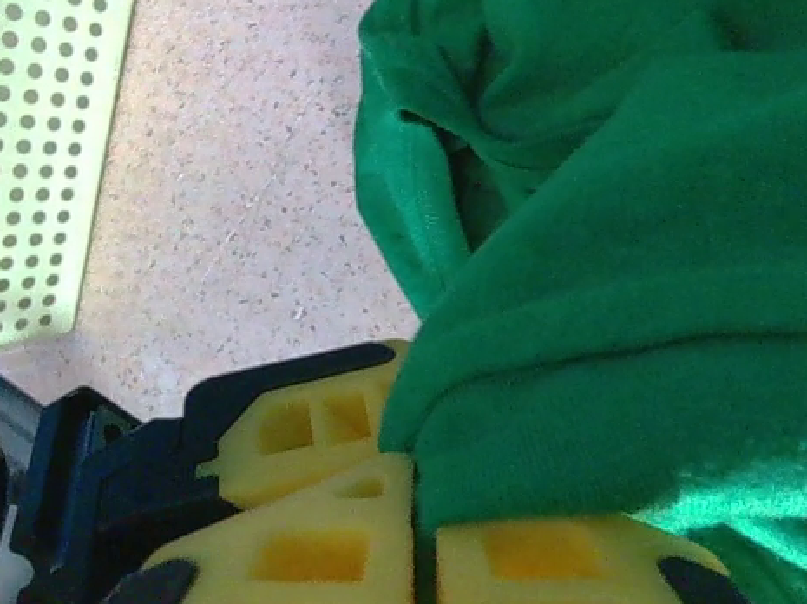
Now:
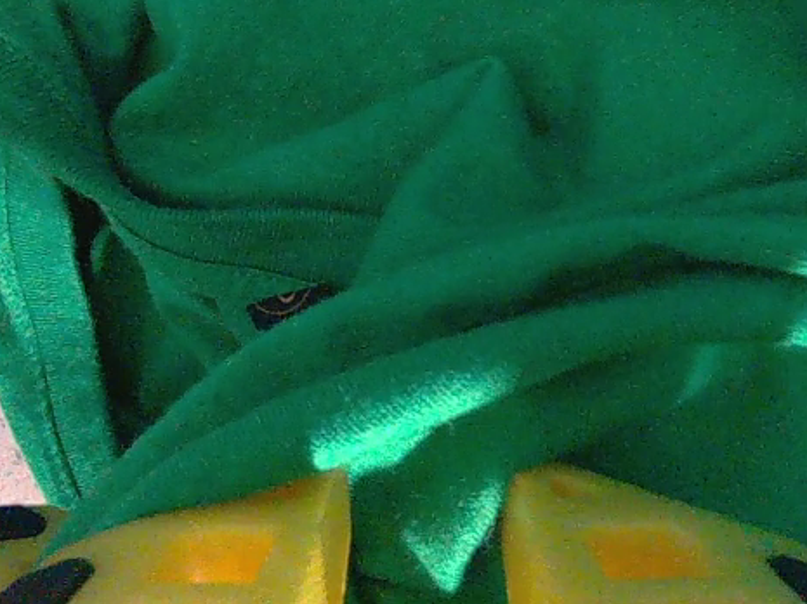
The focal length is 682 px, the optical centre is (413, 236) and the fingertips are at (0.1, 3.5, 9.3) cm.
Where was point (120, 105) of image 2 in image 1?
[483, 94]
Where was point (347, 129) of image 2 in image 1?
[614, 73]
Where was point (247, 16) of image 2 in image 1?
[550, 26]
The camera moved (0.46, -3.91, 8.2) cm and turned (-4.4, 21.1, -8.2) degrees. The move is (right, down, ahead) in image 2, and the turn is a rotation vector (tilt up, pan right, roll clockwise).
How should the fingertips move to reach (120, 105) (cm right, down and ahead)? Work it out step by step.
Match in image 1: (483, 94)
Lens distortion: small
Corrected for the turn = (483, 94) rotated by (4.4, -21.1, 8.2) degrees = (252, 27)
Parallax in x = 252 - 120 = 132 px
Pixels from centre = 252 - 413 = -161 px
Depth = (focal length * move right - pixels from centre * move ahead) / parallax = (682 * 0.46 - (-161) * 8.2) / 132 = (313.72 - (-1320.2)) / 132 = 1633.92 / 132 = 12.4 cm
Right of the camera = (x - centre x) * depth / focal length = (120 - 413) * 12.4 / 682 = -5.3 cm
Down from the camera = (y - centre y) * depth / focal length = (105 - 236) * 12.4 / 682 = -2.4 cm
From the fingertips = (right, down, depth) - fingertips = (-5.3, -2.4, 12.4) - (0.1, 3.5, 9.3) = (-5.4, -5.9, 3.1) cm
If I closed now, would that point be between the fingertips? no
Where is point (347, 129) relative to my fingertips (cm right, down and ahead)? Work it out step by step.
Match in image 1: (614, 73)
Lens distortion: small
Corrected for the turn = (614, 73) rotated by (4.4, -21.1, 8.2) degrees = (384, 37)
Parallax in y = 37 - 129 = -92 px
Pixels from centre = 37 - 236 = -199 px
Depth = (focal length * move down - pixels from centre * move ahead) / parallax = (682 * (-3.91) - (-199) * 8.2) / (-92) = (-2666.62 - (-1631.8)) / (-92) = -1034.82 / (-92) = 11.2 cm
Right of the camera = (x - centre x) * depth / focal length = (347 - 413) * 11.2 / 682 = -1.1 cm
Down from the camera = (y - centre y) * depth / focal length = (129 - 236) * 11.2 / 682 = -1.8 cm
From the fingertips = (right, down, depth) - fingertips = (-1.1, -1.8, 11.2) - (0.1, 3.5, 9.3) = (-1.2, -5.3, 1.9) cm
If I closed now, would that point be between the fingertips? no
